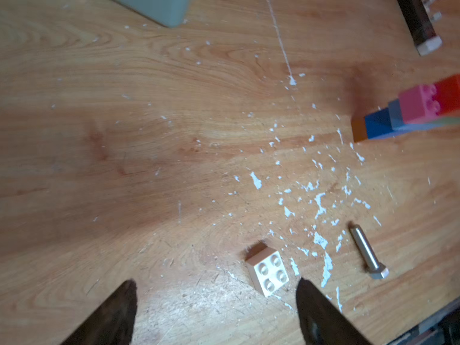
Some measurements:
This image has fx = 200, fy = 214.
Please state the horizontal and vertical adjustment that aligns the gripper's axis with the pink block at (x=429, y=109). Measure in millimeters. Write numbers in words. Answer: right two hundred eleven millimetres and up fifty-two millimetres
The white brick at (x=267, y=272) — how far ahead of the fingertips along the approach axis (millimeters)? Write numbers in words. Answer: seventy-six millimetres
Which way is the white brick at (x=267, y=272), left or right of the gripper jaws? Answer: right
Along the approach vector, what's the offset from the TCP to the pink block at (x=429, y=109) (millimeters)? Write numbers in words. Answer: one hundred forty-two millimetres
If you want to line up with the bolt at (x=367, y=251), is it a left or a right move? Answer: right
